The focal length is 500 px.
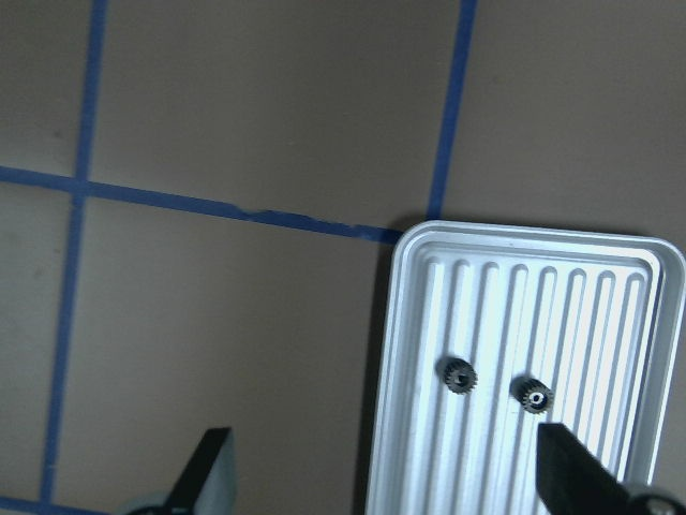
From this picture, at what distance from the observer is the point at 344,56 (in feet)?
1.069

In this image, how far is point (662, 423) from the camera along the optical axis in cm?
35.8

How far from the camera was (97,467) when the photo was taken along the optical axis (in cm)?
36.2

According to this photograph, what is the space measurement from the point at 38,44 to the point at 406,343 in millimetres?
319

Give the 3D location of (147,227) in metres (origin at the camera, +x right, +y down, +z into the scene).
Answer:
(-0.138, -0.018, 0.339)

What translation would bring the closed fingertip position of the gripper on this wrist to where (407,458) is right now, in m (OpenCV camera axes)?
(0.032, 0.088, 0.200)

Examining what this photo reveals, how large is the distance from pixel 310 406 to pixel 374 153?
18.4 centimetres

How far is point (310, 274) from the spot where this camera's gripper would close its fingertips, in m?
0.195

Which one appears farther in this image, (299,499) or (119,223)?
(299,499)

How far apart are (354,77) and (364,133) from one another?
0.037m

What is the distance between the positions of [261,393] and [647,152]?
315 millimetres

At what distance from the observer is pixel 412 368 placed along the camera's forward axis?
1.155 ft

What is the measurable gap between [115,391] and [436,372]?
230 mm

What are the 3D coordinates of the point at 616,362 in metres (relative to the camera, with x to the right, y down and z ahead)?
(0.190, 0.077, 0.352)

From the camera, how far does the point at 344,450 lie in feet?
1.183

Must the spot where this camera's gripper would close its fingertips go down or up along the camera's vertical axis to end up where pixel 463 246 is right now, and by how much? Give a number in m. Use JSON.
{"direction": "up", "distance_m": 0.065}

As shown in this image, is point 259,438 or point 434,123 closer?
point 434,123

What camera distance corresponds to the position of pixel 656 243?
1.089ft

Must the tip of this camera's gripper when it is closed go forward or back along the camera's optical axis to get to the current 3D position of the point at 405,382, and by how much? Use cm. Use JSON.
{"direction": "forward", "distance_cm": 19.5}

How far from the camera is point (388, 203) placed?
0.339m

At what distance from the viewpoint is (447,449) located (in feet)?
1.179

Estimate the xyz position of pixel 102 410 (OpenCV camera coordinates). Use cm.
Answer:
(-17.8, 11.3, 35.6)

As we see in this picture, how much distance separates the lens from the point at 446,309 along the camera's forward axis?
0.347 metres

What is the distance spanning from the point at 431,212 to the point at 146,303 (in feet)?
0.682
